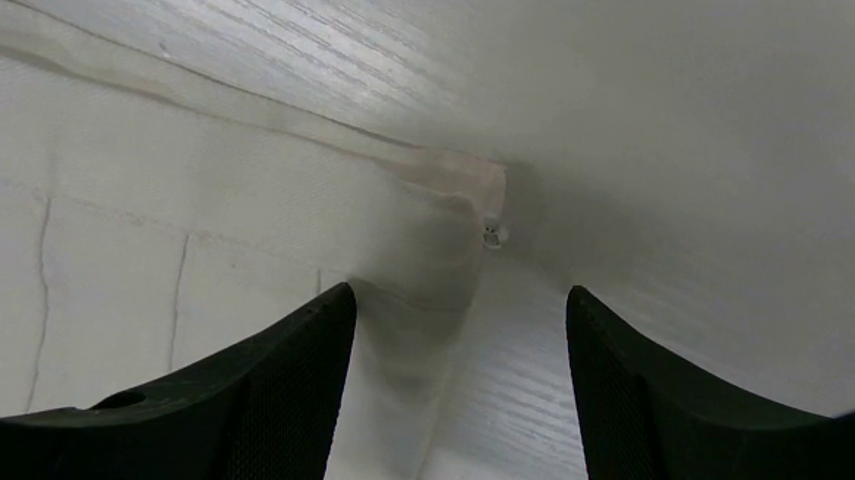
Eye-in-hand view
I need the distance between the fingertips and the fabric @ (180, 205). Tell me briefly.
7.7 centimetres away.
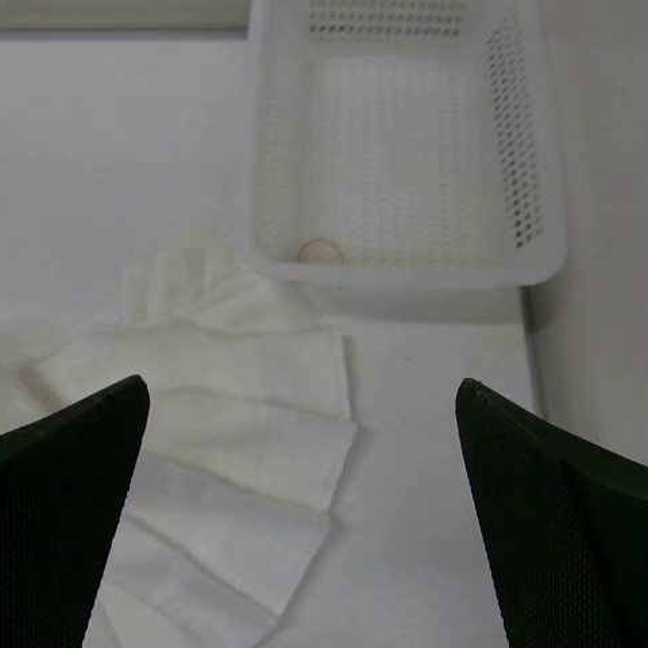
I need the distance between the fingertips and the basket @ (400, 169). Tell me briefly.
44.4 centimetres away.
